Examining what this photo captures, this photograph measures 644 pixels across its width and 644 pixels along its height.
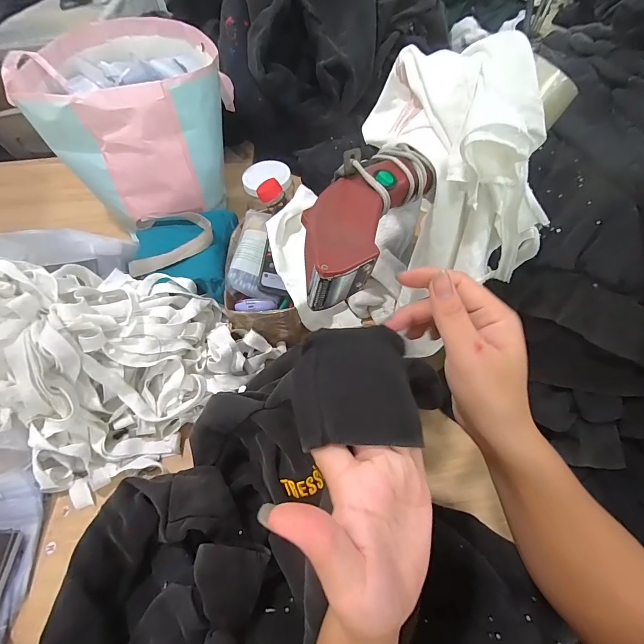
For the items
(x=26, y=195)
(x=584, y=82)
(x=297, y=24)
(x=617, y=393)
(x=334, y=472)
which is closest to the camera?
(x=334, y=472)

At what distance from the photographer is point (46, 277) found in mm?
389

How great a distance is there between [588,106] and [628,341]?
0.330 m

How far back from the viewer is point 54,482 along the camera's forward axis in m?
0.424

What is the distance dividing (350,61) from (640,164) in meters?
0.530

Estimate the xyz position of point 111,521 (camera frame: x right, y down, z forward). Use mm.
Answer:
(-218, 206, 359)

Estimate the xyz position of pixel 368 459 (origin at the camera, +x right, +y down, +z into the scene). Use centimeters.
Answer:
(2.7, 8.0, 20.2)

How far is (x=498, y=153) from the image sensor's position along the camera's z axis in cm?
30.2

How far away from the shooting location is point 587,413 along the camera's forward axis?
16.18 inches

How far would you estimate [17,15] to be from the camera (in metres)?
1.512

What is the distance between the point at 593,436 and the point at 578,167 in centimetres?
32.7

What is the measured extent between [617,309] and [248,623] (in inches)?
19.58

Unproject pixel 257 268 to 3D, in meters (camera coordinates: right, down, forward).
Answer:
(-0.103, -0.086, 0.547)

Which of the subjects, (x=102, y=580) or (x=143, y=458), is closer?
(x=102, y=580)

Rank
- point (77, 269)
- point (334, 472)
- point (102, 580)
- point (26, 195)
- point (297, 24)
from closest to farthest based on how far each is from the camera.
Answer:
point (334, 472)
point (102, 580)
point (77, 269)
point (297, 24)
point (26, 195)

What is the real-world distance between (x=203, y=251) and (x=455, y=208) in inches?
14.97

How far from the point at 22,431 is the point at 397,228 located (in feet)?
1.821

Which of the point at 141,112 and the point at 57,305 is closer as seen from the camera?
the point at 57,305

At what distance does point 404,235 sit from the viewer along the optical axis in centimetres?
53.3

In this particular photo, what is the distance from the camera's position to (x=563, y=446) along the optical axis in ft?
1.425

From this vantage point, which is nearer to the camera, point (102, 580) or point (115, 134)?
point (102, 580)

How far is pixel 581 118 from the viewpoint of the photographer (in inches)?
17.86

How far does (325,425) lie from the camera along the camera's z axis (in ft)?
0.662
